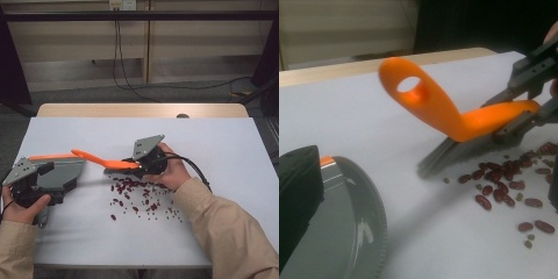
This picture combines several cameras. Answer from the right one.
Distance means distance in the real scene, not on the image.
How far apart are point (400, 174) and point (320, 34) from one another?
1431mm

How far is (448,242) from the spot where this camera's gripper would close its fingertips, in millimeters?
114

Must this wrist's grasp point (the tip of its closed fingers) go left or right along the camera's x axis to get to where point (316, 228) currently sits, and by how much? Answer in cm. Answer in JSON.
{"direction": "left", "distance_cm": 8.4}

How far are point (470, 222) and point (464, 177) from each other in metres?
0.053

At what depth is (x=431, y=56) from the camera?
605 millimetres

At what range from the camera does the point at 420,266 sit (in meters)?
0.180

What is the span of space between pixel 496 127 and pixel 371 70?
1.076ft

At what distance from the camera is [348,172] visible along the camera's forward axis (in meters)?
0.218

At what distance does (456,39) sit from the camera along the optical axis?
1.434m

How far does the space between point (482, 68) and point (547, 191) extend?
336 mm

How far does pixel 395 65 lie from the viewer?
0.146 metres

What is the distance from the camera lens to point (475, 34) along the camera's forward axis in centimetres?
132.9

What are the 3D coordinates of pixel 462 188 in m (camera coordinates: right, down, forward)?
(0.042, 0.048, 0.248)

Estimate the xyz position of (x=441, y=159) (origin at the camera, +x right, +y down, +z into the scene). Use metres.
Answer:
(0.023, 0.021, 0.265)

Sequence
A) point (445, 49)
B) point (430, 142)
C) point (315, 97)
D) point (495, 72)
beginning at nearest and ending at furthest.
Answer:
point (430, 142) < point (315, 97) < point (495, 72) < point (445, 49)

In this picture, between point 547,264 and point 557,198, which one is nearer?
point 557,198

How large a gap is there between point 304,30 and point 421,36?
70.1 cm

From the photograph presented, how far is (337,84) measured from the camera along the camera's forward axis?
0.378m

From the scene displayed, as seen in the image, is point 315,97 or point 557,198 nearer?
point 557,198

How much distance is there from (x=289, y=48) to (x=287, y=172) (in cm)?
152.3

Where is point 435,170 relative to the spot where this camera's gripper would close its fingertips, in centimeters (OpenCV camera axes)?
(1.1, 2.4, 14.9)

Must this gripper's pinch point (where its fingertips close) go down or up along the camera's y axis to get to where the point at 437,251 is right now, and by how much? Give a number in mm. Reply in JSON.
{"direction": "down", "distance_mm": 78}

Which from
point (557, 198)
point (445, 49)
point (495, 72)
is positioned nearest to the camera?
point (557, 198)

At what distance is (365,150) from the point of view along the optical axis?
0.271 meters

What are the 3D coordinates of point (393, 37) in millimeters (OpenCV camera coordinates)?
(-170, -688, 1700)

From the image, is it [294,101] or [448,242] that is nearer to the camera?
[448,242]

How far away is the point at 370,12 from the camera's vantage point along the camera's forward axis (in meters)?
1.514
